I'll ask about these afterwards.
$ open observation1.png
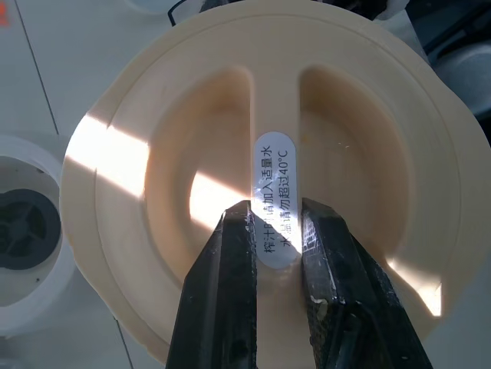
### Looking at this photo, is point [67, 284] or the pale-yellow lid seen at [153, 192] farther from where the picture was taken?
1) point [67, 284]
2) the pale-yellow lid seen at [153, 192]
1)

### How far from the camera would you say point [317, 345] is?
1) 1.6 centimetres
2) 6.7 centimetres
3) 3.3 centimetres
2)

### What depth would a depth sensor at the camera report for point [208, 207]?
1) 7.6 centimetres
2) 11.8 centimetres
2)

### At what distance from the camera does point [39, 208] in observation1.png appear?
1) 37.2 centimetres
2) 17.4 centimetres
2)

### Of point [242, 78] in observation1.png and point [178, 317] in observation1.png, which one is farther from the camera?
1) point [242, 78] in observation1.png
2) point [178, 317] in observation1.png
1)

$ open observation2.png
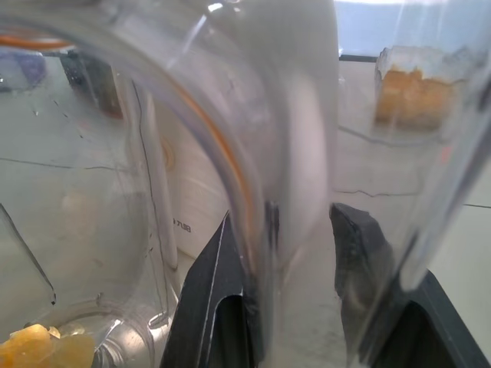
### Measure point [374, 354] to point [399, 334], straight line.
1.0 centimetres

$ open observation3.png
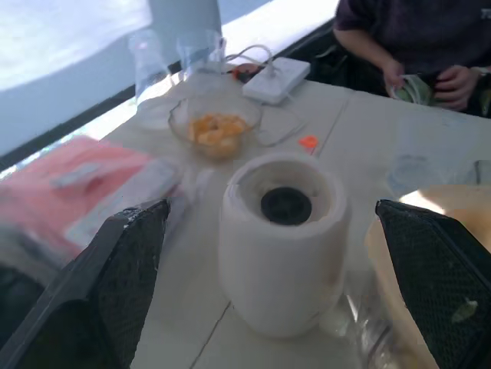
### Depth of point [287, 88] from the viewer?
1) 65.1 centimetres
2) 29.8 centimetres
1)

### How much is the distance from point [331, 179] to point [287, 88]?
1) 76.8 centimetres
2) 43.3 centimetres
2)

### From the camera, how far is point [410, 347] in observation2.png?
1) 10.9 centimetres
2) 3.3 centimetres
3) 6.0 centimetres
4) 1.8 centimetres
3)

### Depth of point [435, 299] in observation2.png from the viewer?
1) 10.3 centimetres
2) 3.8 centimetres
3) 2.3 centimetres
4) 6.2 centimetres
4)

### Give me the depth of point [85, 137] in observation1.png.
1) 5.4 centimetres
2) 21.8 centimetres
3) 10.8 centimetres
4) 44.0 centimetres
3)

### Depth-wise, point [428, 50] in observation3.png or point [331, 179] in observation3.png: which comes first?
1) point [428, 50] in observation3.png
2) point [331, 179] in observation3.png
2)

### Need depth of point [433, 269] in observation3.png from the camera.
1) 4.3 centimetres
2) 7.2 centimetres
2)

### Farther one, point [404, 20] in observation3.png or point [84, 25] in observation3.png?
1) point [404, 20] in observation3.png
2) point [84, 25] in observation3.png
1)

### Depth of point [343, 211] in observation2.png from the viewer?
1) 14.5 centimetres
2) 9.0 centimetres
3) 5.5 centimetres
2)

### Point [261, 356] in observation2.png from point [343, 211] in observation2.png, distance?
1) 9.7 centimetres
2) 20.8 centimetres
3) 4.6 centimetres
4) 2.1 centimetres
3)

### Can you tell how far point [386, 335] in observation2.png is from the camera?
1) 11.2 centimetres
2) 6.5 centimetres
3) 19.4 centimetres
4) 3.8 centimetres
2)

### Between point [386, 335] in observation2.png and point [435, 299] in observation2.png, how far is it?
1.3 centimetres

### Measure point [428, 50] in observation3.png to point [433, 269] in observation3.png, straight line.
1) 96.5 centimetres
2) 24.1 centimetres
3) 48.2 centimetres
1)

